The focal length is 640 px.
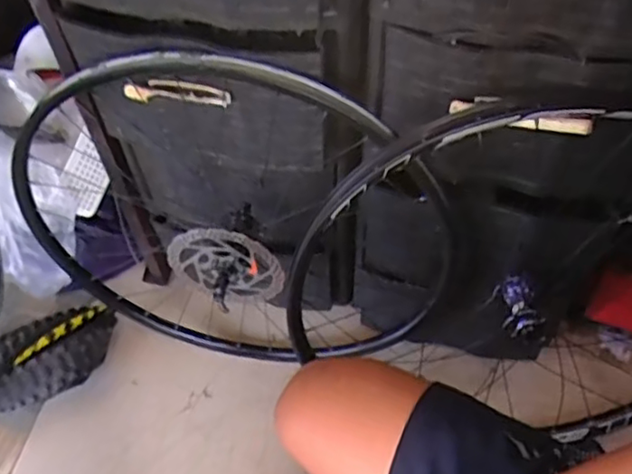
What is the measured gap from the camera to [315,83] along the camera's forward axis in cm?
64.1

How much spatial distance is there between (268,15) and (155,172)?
387 mm

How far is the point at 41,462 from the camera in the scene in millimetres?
993

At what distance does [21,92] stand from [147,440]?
0.581m

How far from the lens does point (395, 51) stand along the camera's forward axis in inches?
25.89

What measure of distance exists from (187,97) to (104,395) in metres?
0.604

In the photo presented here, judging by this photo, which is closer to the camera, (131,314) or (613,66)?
(613,66)

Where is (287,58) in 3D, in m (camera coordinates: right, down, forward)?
(-0.029, -0.179, 0.636)

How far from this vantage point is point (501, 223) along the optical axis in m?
0.767

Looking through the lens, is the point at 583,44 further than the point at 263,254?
No

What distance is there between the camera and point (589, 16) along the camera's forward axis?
0.562 meters

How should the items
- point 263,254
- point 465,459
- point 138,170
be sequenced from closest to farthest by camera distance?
1. point 465,459
2. point 263,254
3. point 138,170

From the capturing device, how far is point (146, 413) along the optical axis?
104.6 cm

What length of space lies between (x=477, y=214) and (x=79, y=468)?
0.719 m

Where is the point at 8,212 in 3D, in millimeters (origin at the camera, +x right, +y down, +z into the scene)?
(-458, -37, 945)

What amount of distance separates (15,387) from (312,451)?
665 mm

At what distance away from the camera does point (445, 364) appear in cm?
105.8

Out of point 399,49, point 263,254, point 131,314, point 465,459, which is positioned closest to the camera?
point 465,459

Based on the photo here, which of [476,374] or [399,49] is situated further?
[476,374]

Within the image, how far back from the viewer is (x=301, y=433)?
19.60 inches

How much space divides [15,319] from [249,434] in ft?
1.611

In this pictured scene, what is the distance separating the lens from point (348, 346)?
100.9cm

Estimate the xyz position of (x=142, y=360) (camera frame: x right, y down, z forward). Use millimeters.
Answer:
(-303, 215, 1109)
